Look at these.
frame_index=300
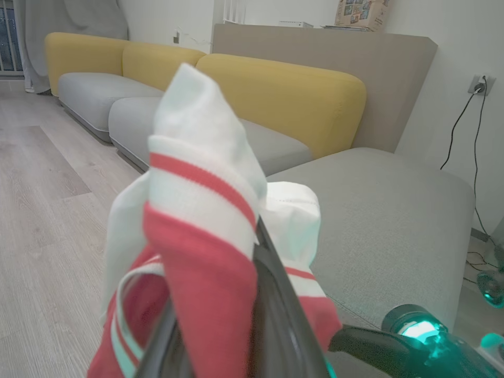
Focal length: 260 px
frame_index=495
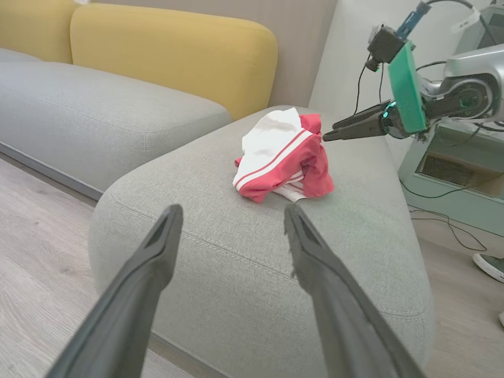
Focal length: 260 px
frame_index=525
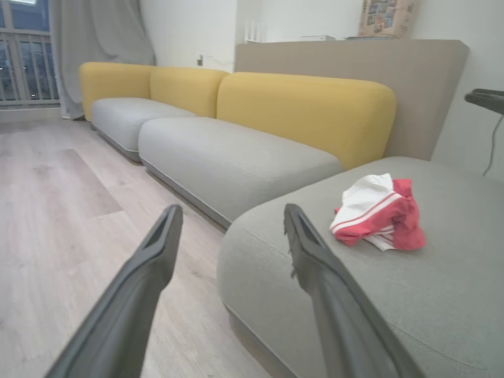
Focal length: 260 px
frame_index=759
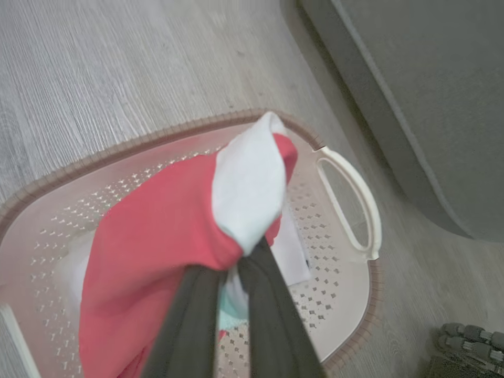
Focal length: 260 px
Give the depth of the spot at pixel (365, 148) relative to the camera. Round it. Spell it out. Forty-six centimetres.
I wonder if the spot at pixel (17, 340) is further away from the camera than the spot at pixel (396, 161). No.
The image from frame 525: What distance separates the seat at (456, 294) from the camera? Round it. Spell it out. Forty-three centimetres.
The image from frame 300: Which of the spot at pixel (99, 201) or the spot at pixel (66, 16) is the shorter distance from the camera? The spot at pixel (99, 201).
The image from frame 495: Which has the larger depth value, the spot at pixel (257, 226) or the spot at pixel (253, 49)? The spot at pixel (253, 49).
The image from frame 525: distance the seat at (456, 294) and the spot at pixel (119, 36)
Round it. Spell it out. Three hundred fifty-five centimetres.
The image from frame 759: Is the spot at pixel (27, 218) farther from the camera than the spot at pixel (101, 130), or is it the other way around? The spot at pixel (101, 130).
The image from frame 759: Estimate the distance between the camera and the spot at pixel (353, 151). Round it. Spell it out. Forty-five centimetres.
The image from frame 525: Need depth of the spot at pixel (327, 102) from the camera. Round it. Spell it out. One hundred twenty-four centimetres.
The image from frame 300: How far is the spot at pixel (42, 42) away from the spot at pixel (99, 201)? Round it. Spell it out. Two hundred fifty-four centimetres.
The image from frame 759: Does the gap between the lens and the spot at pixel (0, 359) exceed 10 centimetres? Yes.
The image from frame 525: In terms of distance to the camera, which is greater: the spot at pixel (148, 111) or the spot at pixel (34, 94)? The spot at pixel (34, 94).
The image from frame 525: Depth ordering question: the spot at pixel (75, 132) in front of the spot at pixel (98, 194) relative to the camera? No.
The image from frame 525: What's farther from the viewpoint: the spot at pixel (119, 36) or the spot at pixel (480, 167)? The spot at pixel (119, 36).
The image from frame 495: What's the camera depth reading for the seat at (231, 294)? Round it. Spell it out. Thirty-five centimetres.
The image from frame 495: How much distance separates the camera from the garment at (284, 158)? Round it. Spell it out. Forty centimetres.
